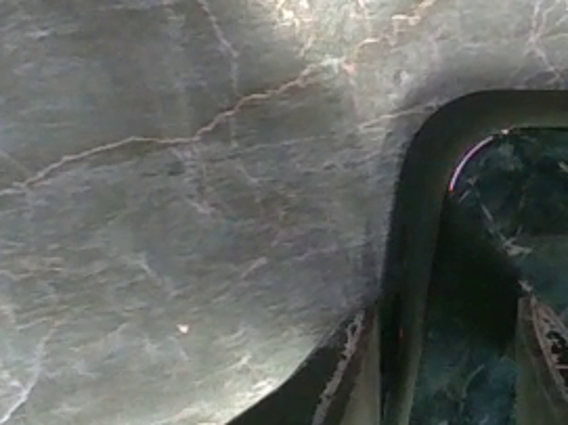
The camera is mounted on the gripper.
[request] Is pixel (273, 336) farther from the camera than pixel (17, 174), or is it the other way around? Tell me briefly.
[reply] The more distant is pixel (273, 336).
[request] Find the distance between pixel (430, 24) and the camera. Tell me briefly.
[reply] Roughly 5.1 in.
[request] Which has the larger distance to the camera, pixel (212, 411) or pixel (36, 21)? Tell me briefly.
[reply] Pixel (212, 411), by depth.
[request] From where this photo was taken, how far away is pixel (223, 346)? Tell me briefly.
[reply] It's 5.7 in away.
[request] Estimate how far from the lens pixel (105, 168) is. Tell me briefly.
[reply] That's 5.0 in.
[request] What is the distance between pixel (223, 346) and pixel (212, 411), measured point to point? Tell me briefly.
[reply] It's about 0.5 in.
[request] If I drew a straight line from pixel (36, 21) to pixel (105, 168), how long would it be? Tell me briefly.
[reply] I get 0.8 in.
